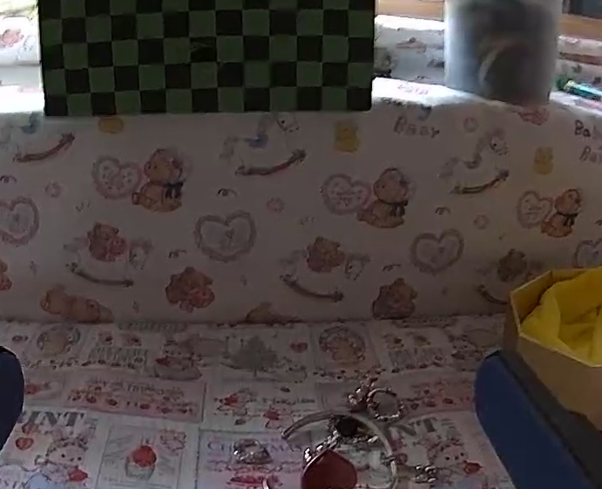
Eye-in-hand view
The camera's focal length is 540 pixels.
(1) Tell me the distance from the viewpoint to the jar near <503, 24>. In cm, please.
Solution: 30.2cm
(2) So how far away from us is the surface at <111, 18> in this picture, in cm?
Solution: 23.4cm
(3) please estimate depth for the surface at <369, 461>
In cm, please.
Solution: 23.6cm
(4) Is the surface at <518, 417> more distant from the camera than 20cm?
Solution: No
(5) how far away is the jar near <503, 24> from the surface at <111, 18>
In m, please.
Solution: 0.235m
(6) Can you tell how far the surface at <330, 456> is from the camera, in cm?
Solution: 22.0cm
